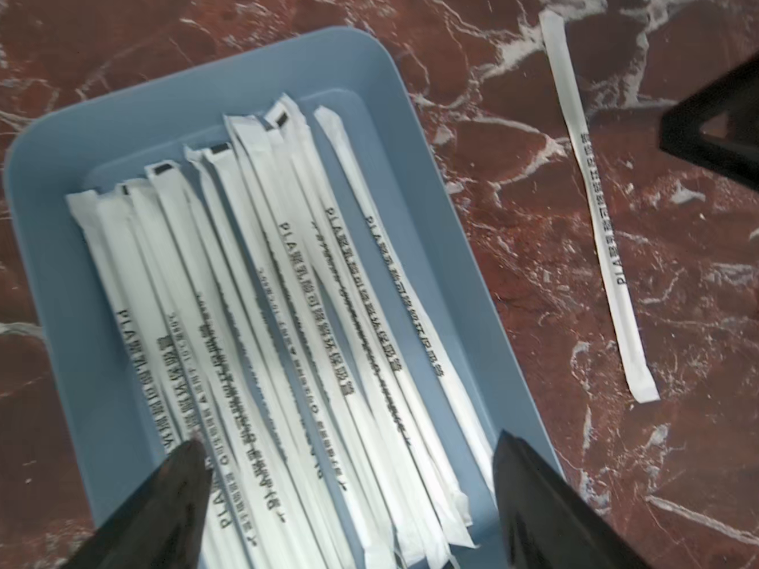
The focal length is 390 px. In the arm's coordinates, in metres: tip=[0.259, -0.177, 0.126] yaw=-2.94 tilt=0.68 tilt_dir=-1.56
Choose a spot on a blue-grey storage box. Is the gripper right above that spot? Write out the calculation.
Blue-grey storage box: at (64, 228)
Spot straight below the gripper: (320, 385)
Offset right in the image ≈ -0.127 m
Offset up in the image ≈ 0.072 m
Image right, in the arm's axes = (cos(yaw), sin(yaw)) = (cos(-2.94), sin(-2.94)) = (-0.980, -0.200)
Image up, in the arm's axes = (-sin(yaw), cos(yaw)) = (0.200, -0.980)
Move = offset right · image right + offset up · image up = -0.127 · (-0.980, -0.200) + 0.072 · (0.200, -0.980) = (0.139, -0.045) m
Goal = tip + move = (0.259, -0.177) + (0.139, -0.045) = (0.398, -0.222) m
Distance to move = √(0.139² + (-0.045)²) = 0.146 m
Lined up (within 0.02 m)? 0.146 ≥ 0.02, so no
